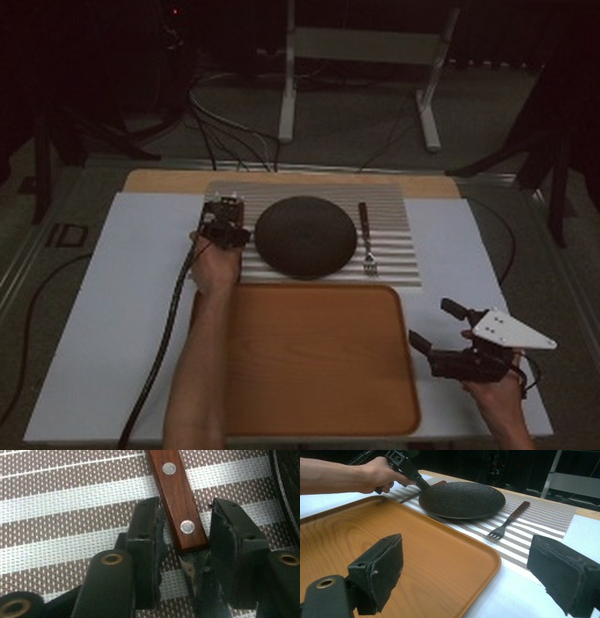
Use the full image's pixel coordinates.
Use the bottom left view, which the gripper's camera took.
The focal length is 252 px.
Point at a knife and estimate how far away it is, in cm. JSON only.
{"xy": [172, 482], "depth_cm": 11.0}
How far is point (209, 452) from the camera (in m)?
0.124
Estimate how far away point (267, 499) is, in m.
0.117
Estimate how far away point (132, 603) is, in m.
0.056
